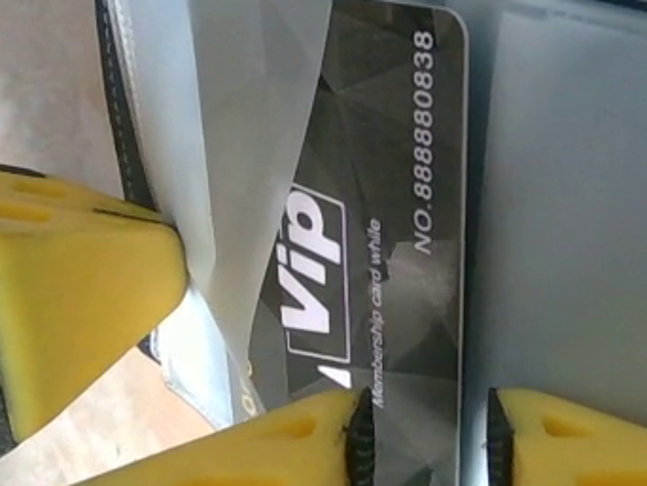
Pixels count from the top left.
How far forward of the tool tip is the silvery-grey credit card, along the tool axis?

0.014 m

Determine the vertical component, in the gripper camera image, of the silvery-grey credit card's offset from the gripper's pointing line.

0.011 m up

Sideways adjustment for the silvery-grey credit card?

0.009 m to the left

